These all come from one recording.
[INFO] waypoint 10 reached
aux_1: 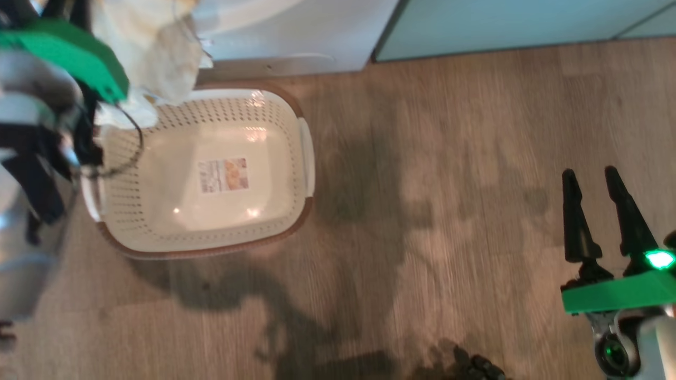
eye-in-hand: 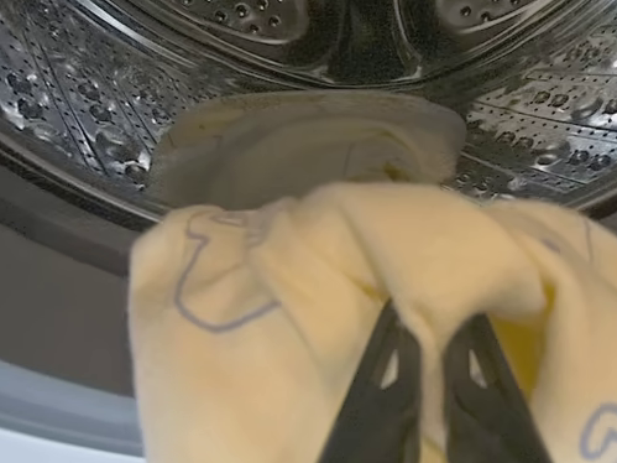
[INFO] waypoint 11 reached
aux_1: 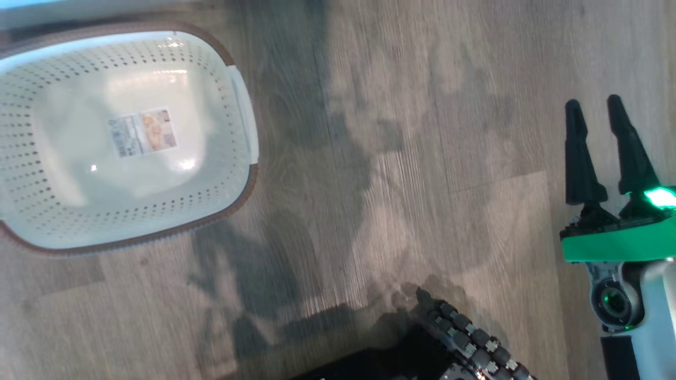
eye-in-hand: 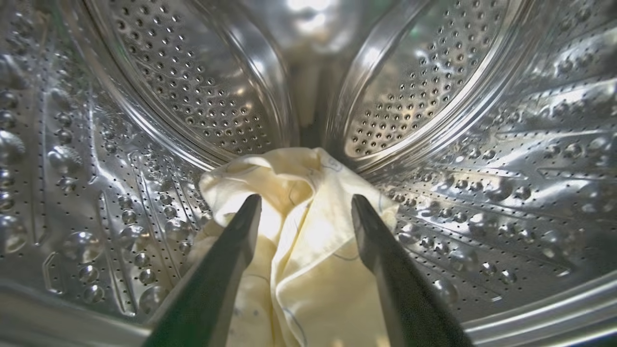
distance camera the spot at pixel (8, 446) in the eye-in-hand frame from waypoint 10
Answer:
About 196 millimetres from the camera.
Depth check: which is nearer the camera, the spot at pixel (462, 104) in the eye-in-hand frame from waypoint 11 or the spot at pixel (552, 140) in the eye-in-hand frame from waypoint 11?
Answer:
Closer: the spot at pixel (552, 140) in the eye-in-hand frame from waypoint 11
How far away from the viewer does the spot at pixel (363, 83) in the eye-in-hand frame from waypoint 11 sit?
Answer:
277 millimetres or so.
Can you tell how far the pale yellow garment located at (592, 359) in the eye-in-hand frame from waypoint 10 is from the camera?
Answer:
Roughly 86 millimetres from the viewpoint.
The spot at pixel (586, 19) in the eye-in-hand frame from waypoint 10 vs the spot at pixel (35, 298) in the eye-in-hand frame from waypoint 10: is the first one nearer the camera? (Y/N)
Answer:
N.
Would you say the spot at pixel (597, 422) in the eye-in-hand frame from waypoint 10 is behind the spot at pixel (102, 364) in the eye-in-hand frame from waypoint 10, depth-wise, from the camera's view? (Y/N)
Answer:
N.
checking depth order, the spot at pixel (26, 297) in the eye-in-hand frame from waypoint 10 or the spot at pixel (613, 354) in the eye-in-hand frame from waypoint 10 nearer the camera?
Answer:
I'd say the spot at pixel (613, 354) in the eye-in-hand frame from waypoint 10.
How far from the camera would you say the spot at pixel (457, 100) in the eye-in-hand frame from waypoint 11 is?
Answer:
About 261 millimetres.
